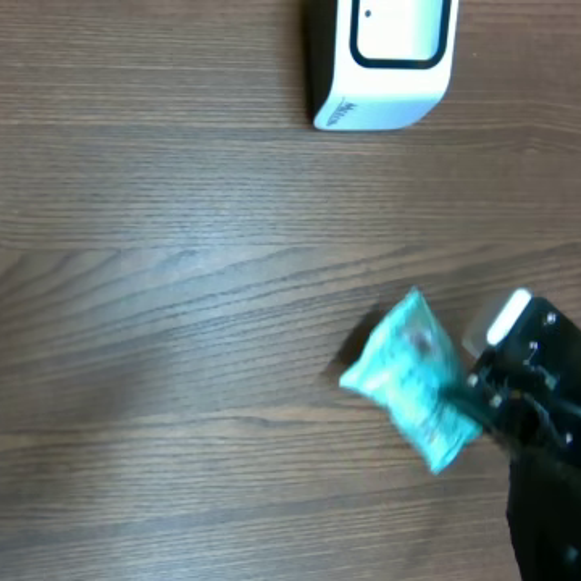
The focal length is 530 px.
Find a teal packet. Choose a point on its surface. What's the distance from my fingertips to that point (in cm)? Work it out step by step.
Where the fingertips would meet: pixel (222, 477), depth ≈ 9.5 cm
Teal packet: pixel (405, 370), depth ≈ 38.7 cm
Ahead = object depth − fingertip depth = 38.7 − 9.5 = 29.2 cm
Right of the fingertips ≈ 13.2 cm
Down from the fingertips ≈ 2.4 cm
Total distance = √(ahead² + right² + down²) = √(29.2² + 13.2² + 2.4²) = 32.1 cm
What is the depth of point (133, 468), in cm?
37.2
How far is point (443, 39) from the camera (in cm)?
35.6
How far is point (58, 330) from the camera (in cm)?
36.5
